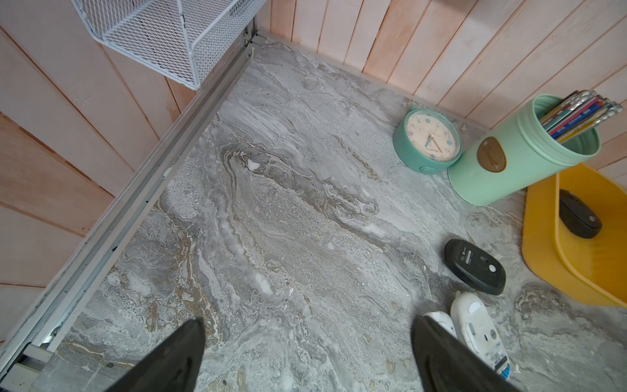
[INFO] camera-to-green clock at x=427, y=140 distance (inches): 16
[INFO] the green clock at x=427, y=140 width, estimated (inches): 4
